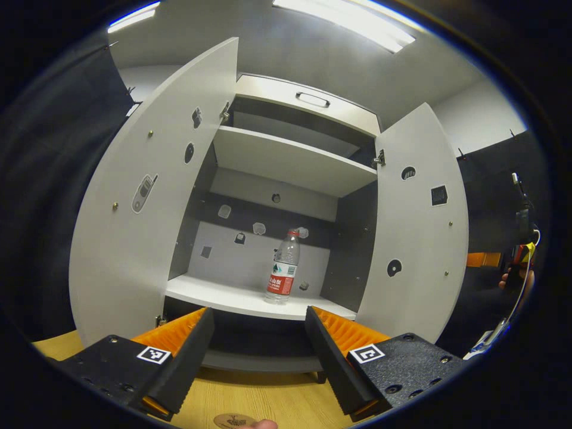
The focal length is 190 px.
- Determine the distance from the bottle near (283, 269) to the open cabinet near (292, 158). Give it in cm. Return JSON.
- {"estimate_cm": 34.7}
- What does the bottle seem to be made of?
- Clear plastic
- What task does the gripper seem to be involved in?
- Handling an item in a cabinet
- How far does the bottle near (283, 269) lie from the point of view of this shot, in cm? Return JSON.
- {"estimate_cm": 44.9}
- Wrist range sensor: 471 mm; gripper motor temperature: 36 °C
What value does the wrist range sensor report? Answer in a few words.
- 471 mm
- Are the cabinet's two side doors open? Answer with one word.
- Yes
